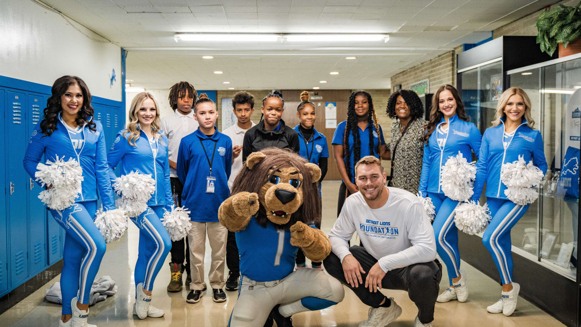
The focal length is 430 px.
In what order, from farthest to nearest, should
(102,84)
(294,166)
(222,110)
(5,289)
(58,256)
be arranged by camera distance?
(222,110) → (102,84) → (58,256) → (5,289) → (294,166)

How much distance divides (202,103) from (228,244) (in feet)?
4.03

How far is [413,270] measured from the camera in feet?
7.87

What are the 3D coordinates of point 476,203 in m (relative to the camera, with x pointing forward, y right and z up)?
(3.20, 1.37, -0.29)

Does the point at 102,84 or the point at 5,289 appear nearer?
the point at 5,289

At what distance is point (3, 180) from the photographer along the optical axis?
3.39m

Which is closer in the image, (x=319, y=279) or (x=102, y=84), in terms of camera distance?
(x=319, y=279)

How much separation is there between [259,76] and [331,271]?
8159mm

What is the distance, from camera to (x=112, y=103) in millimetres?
6128

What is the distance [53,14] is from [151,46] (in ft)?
7.33

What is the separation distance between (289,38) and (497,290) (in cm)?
435

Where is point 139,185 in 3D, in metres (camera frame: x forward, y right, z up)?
(2.79, -0.97, -0.14)

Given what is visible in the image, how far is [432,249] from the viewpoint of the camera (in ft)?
7.97

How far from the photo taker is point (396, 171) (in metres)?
3.69

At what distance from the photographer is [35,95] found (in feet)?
12.6

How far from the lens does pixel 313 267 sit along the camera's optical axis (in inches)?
101

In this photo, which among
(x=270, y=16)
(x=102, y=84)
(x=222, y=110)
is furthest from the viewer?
(x=222, y=110)

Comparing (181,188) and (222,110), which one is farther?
(222,110)

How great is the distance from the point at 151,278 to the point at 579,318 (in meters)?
2.82

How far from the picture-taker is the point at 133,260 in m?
4.50

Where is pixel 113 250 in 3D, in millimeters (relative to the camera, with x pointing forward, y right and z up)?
(4936, -2008, -983)

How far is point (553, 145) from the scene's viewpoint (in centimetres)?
346

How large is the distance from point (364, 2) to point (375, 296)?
3226 millimetres
